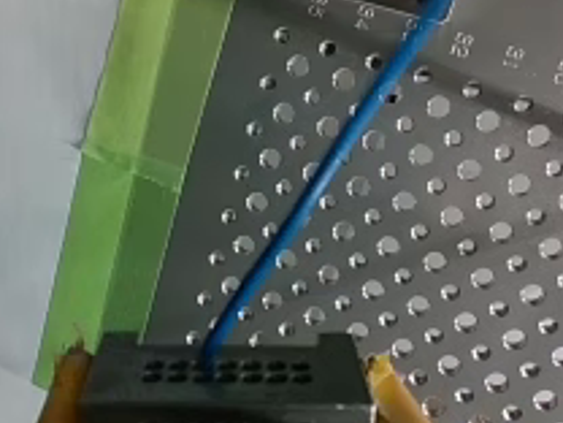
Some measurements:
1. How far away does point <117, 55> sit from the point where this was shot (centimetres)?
Roughly 36.3 centimetres from the viewpoint.
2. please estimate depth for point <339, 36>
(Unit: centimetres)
Estimated at 34.2 centimetres.
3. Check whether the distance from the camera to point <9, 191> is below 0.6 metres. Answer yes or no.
Yes.
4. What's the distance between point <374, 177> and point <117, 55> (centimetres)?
Around 12.5 centimetres, point to point.
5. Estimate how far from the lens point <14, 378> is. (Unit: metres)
Its depth is about 0.396 metres.
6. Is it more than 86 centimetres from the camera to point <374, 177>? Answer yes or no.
No.
